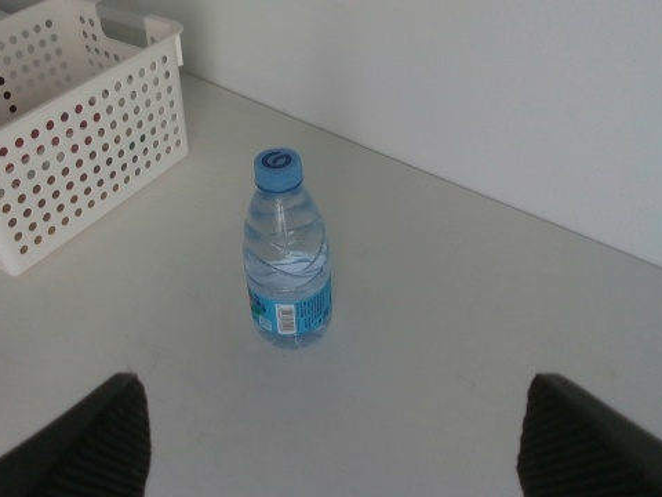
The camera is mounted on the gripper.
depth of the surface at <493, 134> 57.9 cm
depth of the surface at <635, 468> 8.4 cm
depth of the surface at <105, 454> 9.5 cm
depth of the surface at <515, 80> 53.4 cm
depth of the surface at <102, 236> 59.9 cm
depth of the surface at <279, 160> 40.7 cm
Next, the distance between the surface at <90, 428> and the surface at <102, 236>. 54.3 cm
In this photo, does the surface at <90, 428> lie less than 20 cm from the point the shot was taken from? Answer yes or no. Yes
